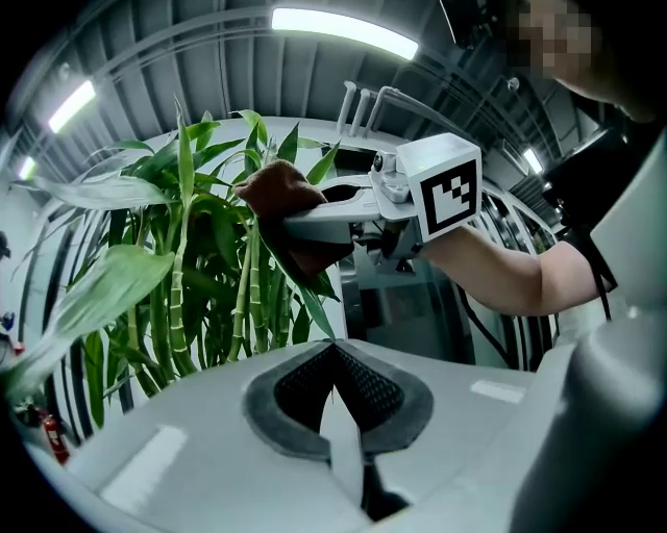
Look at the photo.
Q: Is it the case that the point at x=394, y=184 is closer to the camera than the point at x=294, y=123? Answer yes or no.
A: yes
Q: Please tell me the depth of the point at x=271, y=197 as seen from the camera. Give it in meters.
A: 0.131 meters
Q: Say which is more distant from the camera: the point at x=329, y=300 or the point at x=243, y=283.
A: the point at x=329, y=300
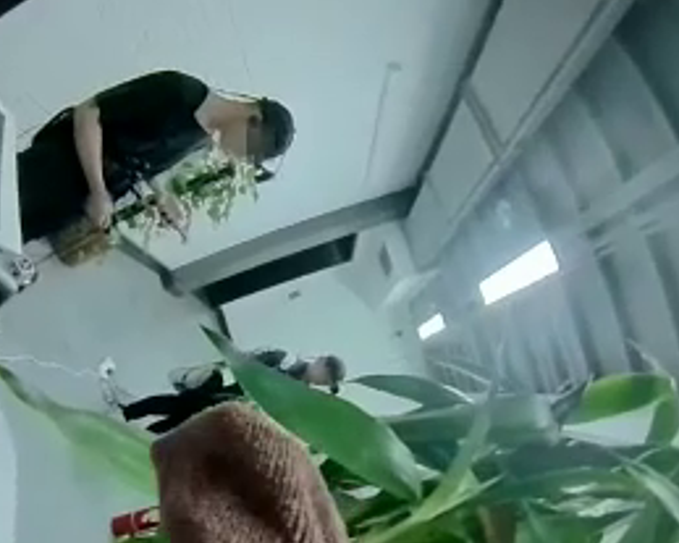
Q: Is it the case that the point at x=342, y=145 is closer to the camera than the point at x=40, y=221? Answer yes or no.
A: no
Q: Please tell me the depth of the point at x=197, y=95 as seen from the camera. Give it in meters.
A: 1.343 meters
Q: Say which is more distant from the camera: the point at x=174, y=103 or the point at x=454, y=59.
A: the point at x=454, y=59
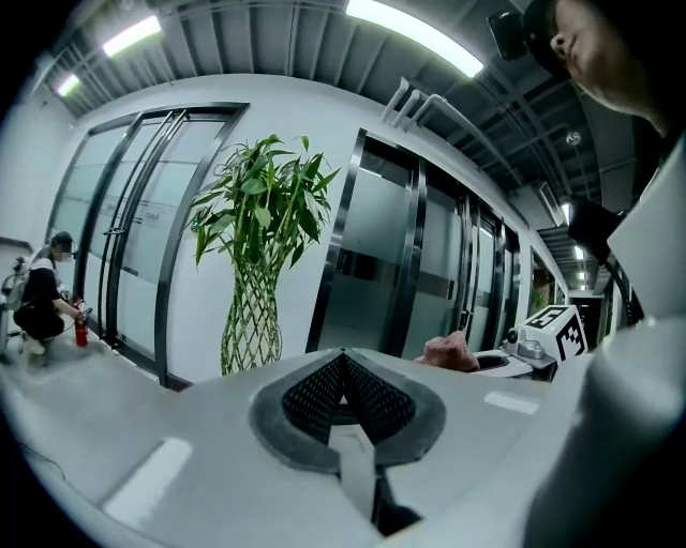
Q: Is it the case that the point at x=236, y=317 is closer to the camera than the point at x=210, y=334? Answer yes or no.
A: yes
Q: Please tell me the depth of the point at x=382, y=247 as seen from the camera. Give it in meters.
A: 1.342 meters
Q: Say which is more distant from the camera: the point at x=272, y=286 or the point at x=486, y=318.
A: the point at x=486, y=318
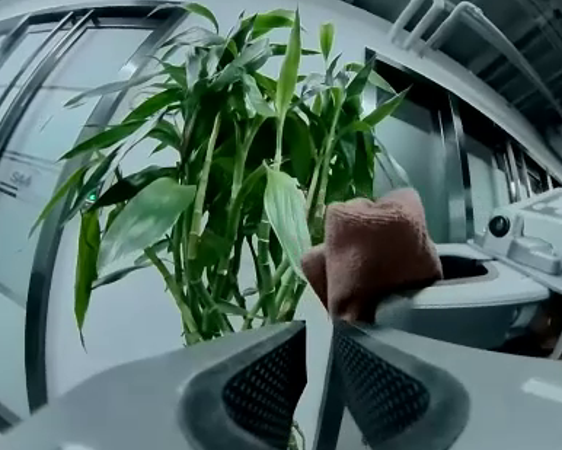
Q: Is it the case that the point at x=516, y=255 is closer to the camera than the point at x=457, y=75? Answer yes or no.
A: yes
Q: Please tell me the depth of the point at x=310, y=178 as seen from the camera. Give it in meters.
A: 0.375 meters
Q: Say which is more distant from the camera: the point at x=427, y=141 or the point at x=287, y=158.
A: the point at x=427, y=141
